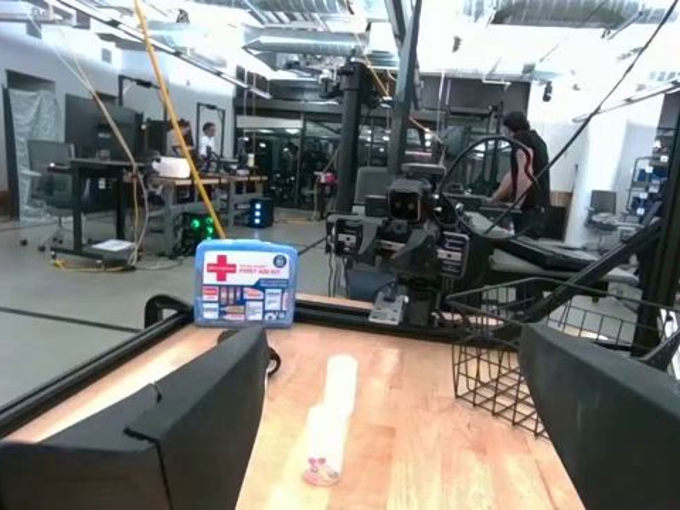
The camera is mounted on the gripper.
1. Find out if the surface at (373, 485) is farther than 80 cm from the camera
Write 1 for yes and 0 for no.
0
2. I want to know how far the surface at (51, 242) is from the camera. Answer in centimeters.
479.6 cm
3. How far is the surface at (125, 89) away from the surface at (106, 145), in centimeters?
120.7 cm
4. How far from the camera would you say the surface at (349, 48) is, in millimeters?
5361 mm
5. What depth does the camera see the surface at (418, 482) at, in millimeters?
406 mm
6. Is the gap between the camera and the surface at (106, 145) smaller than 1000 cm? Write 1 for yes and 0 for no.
1
